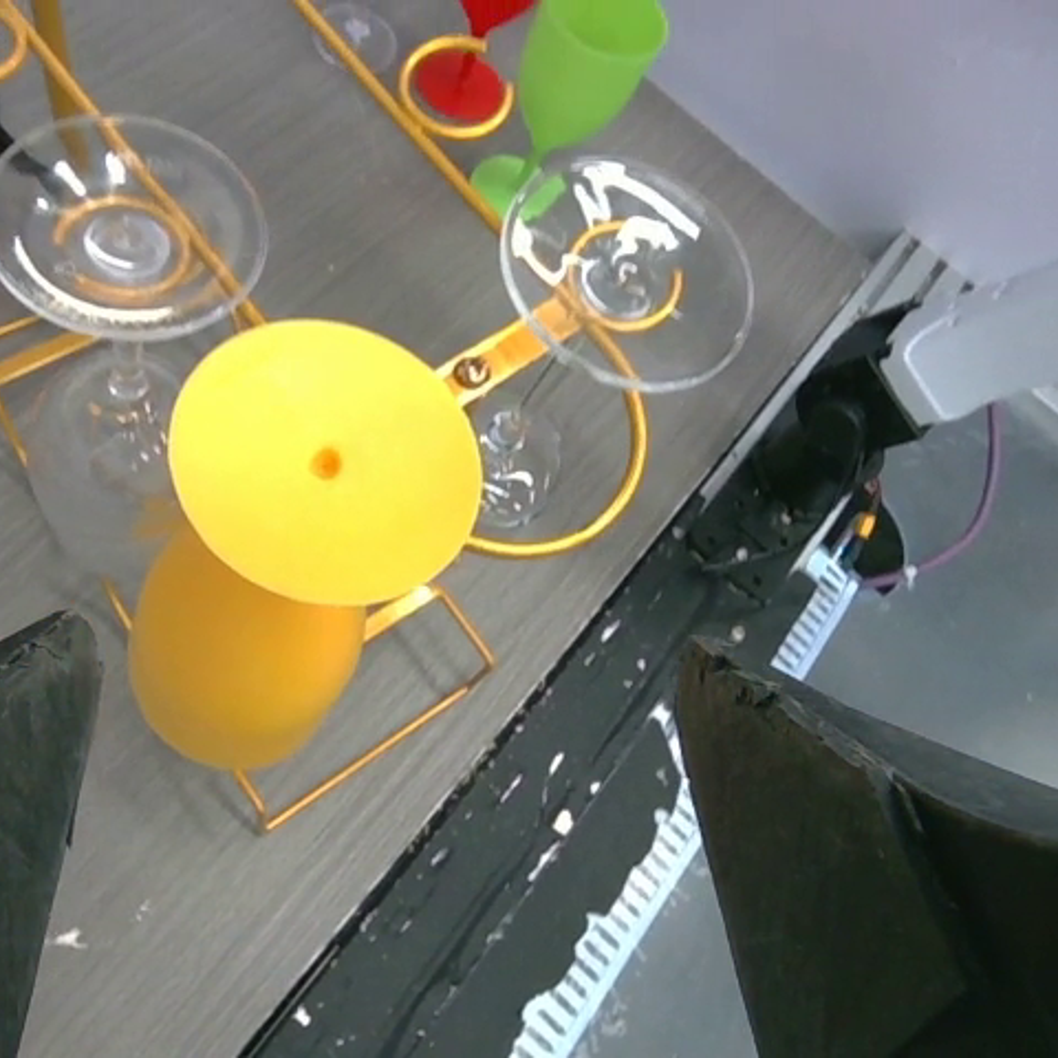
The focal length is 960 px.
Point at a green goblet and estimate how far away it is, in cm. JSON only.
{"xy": [583, 100], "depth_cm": 61.1}
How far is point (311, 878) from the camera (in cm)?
50.6
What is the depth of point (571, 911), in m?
0.53
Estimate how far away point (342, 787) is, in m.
0.53
